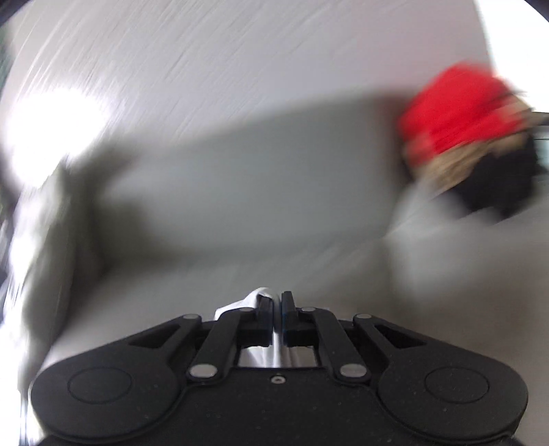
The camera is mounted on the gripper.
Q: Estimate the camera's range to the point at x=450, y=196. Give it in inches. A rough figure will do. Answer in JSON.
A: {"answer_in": 13}
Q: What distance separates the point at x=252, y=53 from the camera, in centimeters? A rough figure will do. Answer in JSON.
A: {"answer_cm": 49}
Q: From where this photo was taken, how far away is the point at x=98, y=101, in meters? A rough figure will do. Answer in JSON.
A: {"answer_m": 0.63}
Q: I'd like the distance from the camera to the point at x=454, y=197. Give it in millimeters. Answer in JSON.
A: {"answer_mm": 320}
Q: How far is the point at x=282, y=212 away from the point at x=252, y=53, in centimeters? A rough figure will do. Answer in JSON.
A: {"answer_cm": 39}
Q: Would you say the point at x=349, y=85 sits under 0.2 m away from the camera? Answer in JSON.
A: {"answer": false}
